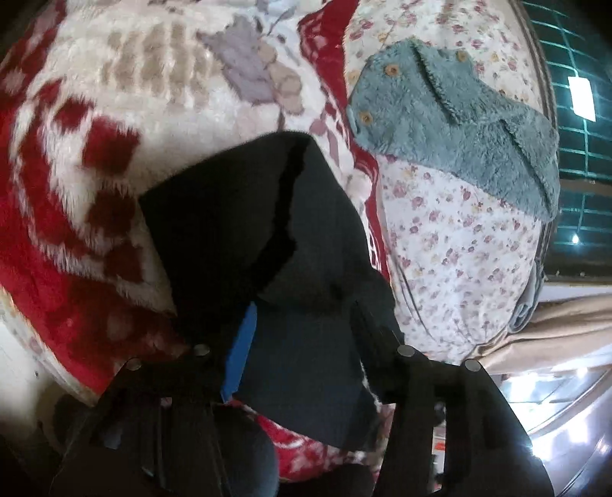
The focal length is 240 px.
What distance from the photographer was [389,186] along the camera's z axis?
1.499 ft

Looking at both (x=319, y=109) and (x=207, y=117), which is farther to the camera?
(x=319, y=109)

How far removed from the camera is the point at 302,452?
22.1 centimetres

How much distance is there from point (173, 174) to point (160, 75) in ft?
0.21

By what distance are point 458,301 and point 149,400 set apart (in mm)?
864

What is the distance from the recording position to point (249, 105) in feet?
0.49

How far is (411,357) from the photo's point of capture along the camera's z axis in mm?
75

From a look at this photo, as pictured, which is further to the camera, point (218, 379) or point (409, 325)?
point (409, 325)

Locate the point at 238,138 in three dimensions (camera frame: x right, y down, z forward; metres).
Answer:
(-0.043, -0.074, 0.141)

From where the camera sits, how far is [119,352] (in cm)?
8.1

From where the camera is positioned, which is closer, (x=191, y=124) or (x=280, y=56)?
(x=191, y=124)

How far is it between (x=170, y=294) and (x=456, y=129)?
0.54m

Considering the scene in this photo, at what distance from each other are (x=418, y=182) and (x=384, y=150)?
0.11 m

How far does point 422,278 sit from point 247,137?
57.9cm

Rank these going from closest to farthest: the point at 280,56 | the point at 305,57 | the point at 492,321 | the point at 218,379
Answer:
the point at 218,379 < the point at 280,56 < the point at 305,57 < the point at 492,321

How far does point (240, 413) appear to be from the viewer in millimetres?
139

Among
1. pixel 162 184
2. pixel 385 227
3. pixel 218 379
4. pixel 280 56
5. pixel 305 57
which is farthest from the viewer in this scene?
pixel 385 227

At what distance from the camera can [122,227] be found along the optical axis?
8.7 cm

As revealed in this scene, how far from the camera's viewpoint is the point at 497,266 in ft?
1.80

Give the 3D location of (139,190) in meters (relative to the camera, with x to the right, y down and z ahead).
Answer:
(-0.079, -0.029, 0.092)

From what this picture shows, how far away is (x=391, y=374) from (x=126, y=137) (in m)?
0.15

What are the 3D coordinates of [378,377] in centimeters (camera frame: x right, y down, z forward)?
(2.8, 4.7, 7.4)

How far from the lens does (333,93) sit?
0.981ft
